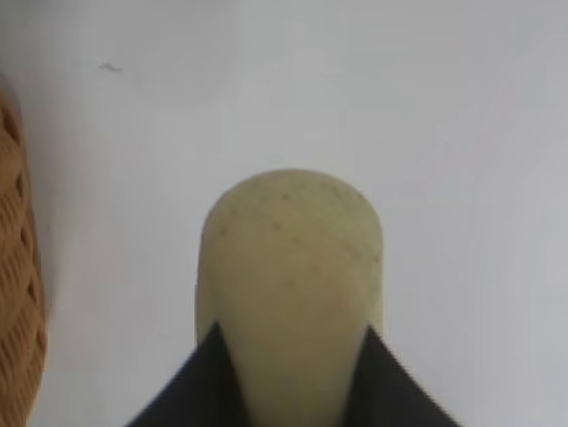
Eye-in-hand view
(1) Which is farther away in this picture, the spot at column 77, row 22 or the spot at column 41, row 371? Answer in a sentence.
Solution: The spot at column 41, row 371 is more distant.
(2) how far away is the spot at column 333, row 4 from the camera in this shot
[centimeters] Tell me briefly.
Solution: 22.9 centimetres.
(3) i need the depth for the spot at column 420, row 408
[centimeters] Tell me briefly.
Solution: Somewhere near 8.4 centimetres.
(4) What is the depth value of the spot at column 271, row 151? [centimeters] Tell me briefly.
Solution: About 25.1 centimetres from the camera.
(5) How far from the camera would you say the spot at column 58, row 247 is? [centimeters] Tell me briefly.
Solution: Looks like 27.5 centimetres.
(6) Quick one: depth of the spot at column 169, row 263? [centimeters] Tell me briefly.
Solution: Looks like 27.3 centimetres.
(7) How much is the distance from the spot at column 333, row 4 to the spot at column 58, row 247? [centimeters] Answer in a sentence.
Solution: It comes to 14.1 centimetres.
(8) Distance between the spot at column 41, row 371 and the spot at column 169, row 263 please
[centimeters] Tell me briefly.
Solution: Straight line: 6.8 centimetres.
